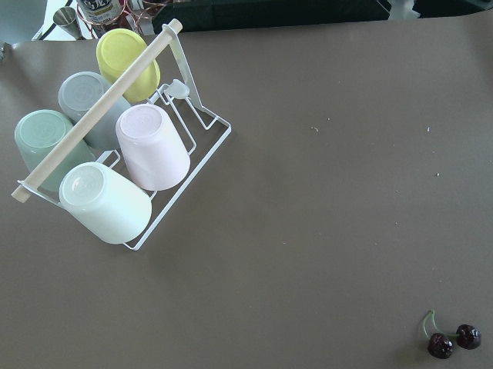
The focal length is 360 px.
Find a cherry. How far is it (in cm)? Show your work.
Pixel: (470, 336)
Edges: (468, 325), (468, 349)
Span in the image = 349 - 325 = 24 px
Actual span ≈ 2.8 cm
Depth = focal length × actual span / span in the image = 360 × 2.8 / 24 = 42.0 cm
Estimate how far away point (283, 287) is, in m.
0.471
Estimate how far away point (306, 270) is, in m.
0.477
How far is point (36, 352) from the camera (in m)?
0.459
